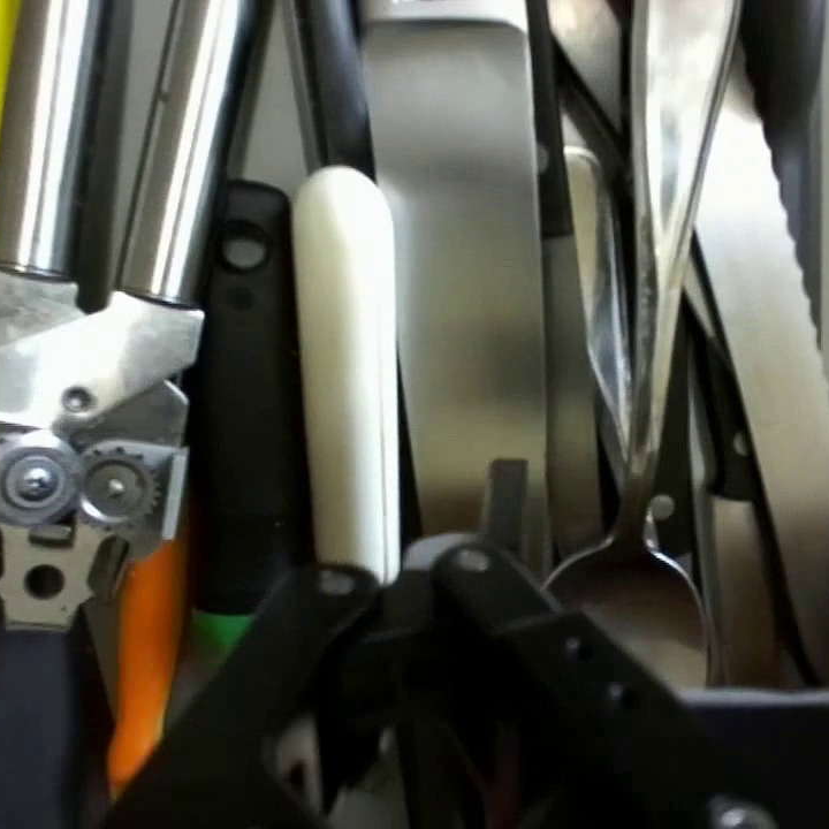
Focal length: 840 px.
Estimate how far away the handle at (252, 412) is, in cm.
20.8
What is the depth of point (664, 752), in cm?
7.7
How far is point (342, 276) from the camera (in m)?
0.197
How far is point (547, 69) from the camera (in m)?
0.194
